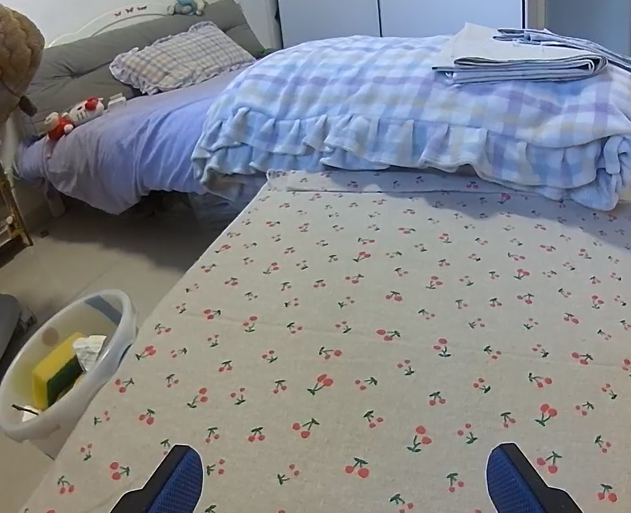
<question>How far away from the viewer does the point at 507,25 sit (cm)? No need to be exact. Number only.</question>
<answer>185</answer>
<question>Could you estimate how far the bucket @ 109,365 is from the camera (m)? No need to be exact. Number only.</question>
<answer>0.29</answer>
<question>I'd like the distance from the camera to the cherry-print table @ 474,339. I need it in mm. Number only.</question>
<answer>277</answer>
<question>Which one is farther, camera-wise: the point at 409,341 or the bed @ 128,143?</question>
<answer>bed @ 128,143</answer>
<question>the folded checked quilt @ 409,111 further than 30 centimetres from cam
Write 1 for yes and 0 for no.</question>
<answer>1</answer>
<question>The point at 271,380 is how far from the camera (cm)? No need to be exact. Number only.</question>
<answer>27</answer>
